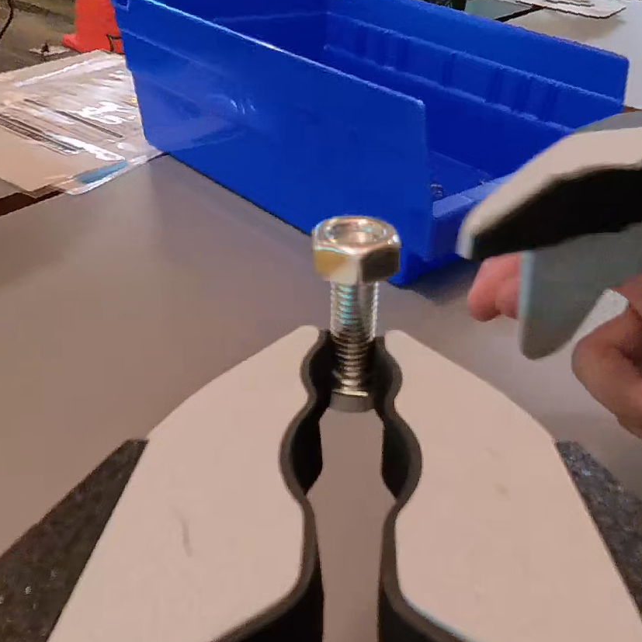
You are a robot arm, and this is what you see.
Depth estimate for the blue bin at (296,126), please. In millimeters, please. Just the number. 363
Where along the depth axis is the plastic sleeve at (29,119), counting from the camera, in millimeters? Just the number. 529
Checking: how far is the spot at pixel (623,345) from my camera right now, in millimeters? Just the number. 194
camera to the silver bolt at (354,288) distance pls
In millimeters, please. Just the number. 117
The spot at pixel (534,510) — depth, in millimeters? Just the number. 79
depth of the spot at pixel (619,233)
In millimeters, please. Just the number. 157
